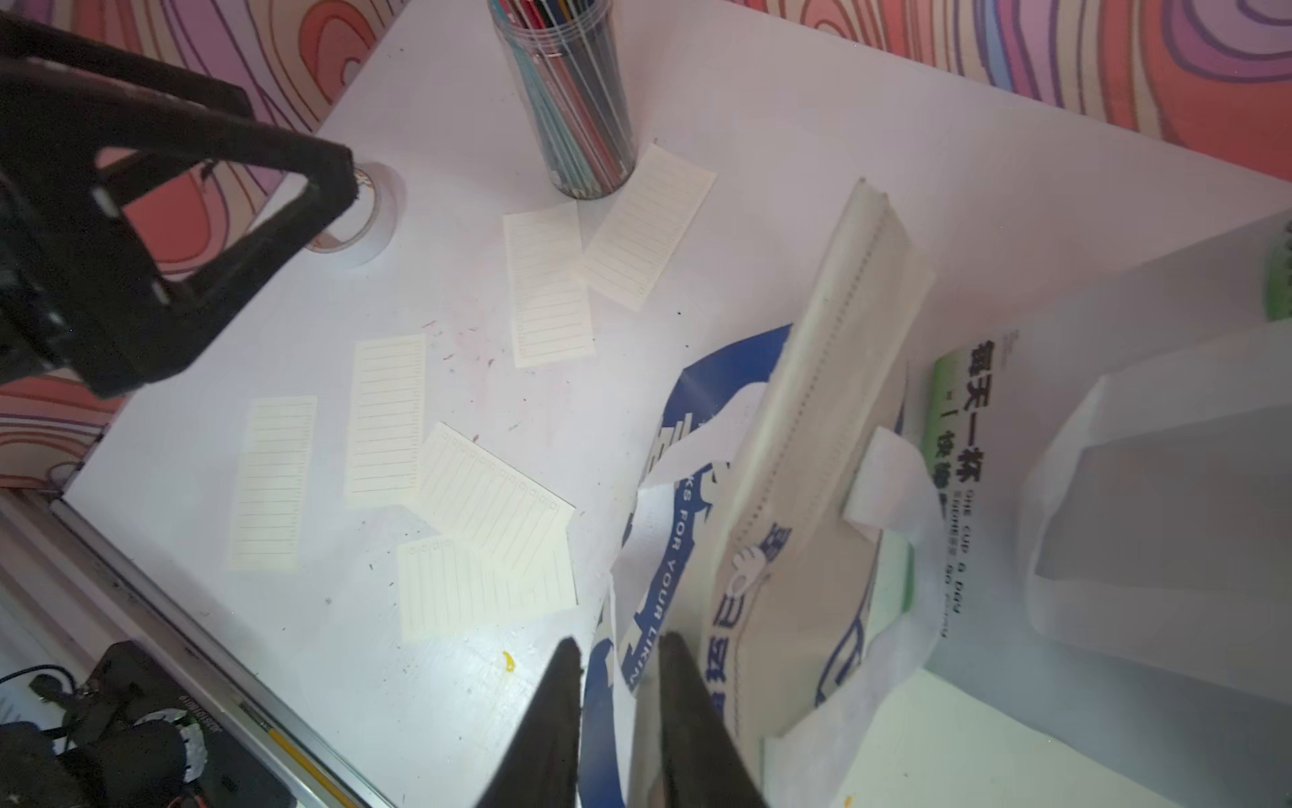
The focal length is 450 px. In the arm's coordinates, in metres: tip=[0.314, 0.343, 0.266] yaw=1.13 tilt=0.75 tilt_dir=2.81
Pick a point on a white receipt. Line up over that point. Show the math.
White receipt: pixel (545, 242)
Where the gripper would land: (664, 576)
Gap right in the picture ≈ -0.104 m
Gap up in the picture ≈ 0.269 m
Picture right, in the arm's axes = (cos(yaw), sin(yaw)) = (cos(1.13), sin(1.13)) = (0.427, 0.904)
Picture up, in the arm's axes = (-sin(yaw), cos(yaw)) = (-0.904, 0.427)
Move = gap right * picture right + gap up * picture up = -0.104 * (0.427, 0.904) + 0.269 * (-0.904, 0.427) = (-0.288, 0.021) m
Goal = tip + move = (0.314, 0.343) + (-0.288, 0.021) = (0.026, 0.364) m
Length of the move = sqrt((-0.288)^2 + 0.021^2) = 0.289 m
Lined up before the move (within 0.02 m)? 0.289 >= 0.02, so no
